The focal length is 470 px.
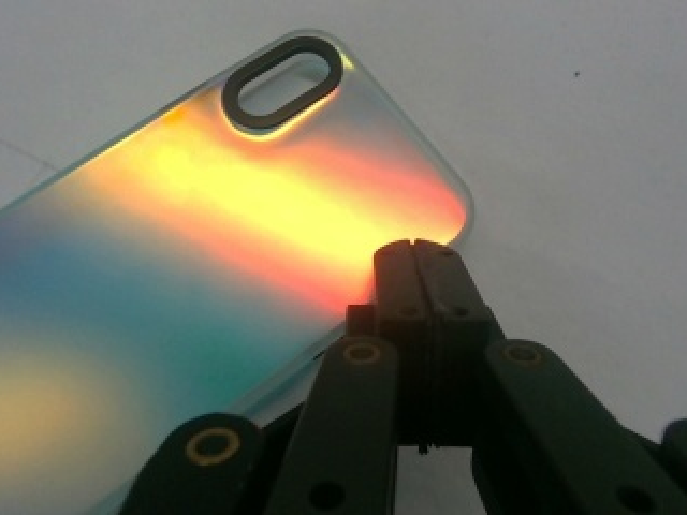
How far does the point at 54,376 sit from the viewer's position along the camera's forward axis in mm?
121

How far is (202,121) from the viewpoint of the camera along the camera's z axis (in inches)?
5.18

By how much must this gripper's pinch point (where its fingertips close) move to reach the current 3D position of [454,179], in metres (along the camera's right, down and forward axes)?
(0.014, -0.027, 0.011)

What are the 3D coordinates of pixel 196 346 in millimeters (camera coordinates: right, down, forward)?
(-37, 22, 119)

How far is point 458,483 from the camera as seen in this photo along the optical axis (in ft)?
0.35

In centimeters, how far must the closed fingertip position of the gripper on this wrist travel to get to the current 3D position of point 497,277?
2.4

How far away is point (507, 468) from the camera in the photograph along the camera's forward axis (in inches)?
2.43

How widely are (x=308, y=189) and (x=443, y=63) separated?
53mm

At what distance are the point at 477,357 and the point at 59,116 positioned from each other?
0.13m

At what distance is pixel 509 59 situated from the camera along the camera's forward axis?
5.07 inches

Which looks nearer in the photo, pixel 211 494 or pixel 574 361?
pixel 211 494

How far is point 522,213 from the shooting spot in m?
0.12

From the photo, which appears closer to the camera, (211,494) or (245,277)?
(211,494)

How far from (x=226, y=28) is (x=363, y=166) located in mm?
60

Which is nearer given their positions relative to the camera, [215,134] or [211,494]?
[211,494]

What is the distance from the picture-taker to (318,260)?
10.6cm

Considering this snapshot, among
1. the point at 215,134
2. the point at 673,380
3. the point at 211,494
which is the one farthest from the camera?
the point at 215,134

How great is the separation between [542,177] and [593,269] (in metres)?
0.03

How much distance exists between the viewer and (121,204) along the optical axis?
0.422 ft

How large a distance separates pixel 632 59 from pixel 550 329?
81 mm

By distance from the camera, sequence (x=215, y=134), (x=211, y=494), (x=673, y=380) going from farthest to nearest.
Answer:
(x=215, y=134) → (x=673, y=380) → (x=211, y=494)

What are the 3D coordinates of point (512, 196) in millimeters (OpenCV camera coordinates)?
(44, -16, 120)

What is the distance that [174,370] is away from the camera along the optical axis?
4.66 inches

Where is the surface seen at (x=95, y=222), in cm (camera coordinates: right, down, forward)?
(-6.6, -0.9, 12.8)

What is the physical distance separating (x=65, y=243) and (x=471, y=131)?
113mm

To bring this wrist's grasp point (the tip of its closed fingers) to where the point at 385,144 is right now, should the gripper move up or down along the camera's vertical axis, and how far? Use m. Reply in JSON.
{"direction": "up", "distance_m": 0.037}

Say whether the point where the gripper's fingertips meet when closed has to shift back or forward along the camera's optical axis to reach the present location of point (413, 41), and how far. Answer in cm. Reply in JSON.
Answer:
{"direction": "forward", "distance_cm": 2.1}
